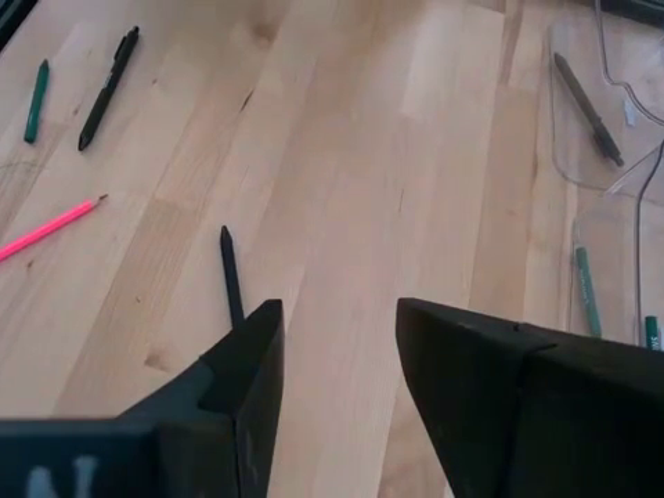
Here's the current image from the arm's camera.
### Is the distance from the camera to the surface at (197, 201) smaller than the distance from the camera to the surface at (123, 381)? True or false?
false

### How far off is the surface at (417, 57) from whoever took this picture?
48.5 centimetres

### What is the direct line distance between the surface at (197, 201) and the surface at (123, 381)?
15.4 centimetres

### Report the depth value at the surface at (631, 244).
44.1 centimetres

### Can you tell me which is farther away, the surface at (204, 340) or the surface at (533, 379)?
the surface at (204, 340)

